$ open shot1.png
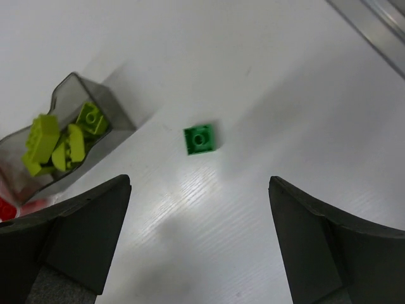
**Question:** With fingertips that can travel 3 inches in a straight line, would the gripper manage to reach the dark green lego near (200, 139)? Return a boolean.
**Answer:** false

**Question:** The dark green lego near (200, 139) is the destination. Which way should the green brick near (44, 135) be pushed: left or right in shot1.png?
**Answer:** right

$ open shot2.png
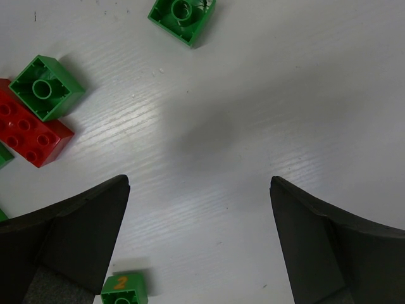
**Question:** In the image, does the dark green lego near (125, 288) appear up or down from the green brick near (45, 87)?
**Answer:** down

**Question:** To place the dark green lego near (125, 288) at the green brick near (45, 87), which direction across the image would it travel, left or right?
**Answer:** left

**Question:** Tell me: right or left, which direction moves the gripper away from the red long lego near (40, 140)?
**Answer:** right

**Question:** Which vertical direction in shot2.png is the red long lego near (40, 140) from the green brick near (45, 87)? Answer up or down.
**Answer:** down

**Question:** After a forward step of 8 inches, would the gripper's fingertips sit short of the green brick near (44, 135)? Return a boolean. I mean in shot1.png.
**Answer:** false

